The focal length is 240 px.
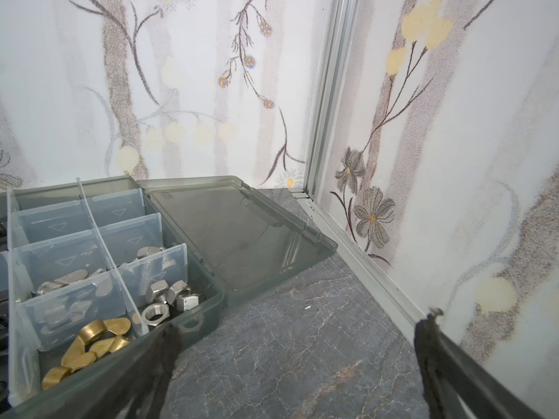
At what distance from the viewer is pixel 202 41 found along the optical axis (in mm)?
431

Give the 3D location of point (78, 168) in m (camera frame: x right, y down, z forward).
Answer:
(-0.362, -0.071, 0.449)

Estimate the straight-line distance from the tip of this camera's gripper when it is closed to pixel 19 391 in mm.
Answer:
175

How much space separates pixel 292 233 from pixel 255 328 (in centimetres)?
16.9

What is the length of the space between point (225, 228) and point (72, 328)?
8.23 inches

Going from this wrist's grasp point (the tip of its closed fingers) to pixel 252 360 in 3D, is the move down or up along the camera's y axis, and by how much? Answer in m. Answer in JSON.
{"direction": "down", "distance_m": 0.085}

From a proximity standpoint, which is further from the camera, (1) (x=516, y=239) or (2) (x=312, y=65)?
(2) (x=312, y=65)

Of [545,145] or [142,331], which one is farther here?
[545,145]

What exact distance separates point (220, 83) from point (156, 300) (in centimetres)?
38.8

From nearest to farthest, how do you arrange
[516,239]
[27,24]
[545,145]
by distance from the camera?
1. [545,145]
2. [516,239]
3. [27,24]

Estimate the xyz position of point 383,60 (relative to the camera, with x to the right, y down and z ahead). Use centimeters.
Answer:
(17.7, -23.8, 38.5)

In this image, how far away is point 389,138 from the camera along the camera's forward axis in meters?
0.386

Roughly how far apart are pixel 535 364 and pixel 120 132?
0.659m

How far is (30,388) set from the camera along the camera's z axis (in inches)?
6.77

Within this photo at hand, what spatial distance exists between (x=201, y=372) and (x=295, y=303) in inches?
4.59

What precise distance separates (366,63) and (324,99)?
4.40 inches

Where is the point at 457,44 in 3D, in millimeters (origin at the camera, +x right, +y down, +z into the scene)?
(222, -193, 274)

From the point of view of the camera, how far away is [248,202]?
47.2cm

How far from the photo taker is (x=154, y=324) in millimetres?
230

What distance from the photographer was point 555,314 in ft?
0.709

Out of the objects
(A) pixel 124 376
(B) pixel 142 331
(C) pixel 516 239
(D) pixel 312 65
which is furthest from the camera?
(D) pixel 312 65

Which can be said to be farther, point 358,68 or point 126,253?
point 358,68

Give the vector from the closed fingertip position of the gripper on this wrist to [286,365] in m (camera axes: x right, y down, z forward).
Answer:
(0.002, 0.090, 0.131)

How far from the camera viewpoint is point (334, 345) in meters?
0.248

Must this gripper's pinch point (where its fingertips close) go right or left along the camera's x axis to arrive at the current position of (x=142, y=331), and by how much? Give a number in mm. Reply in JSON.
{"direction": "left", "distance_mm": 107}

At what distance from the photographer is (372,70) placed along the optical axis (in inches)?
16.08

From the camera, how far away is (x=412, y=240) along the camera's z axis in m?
0.360
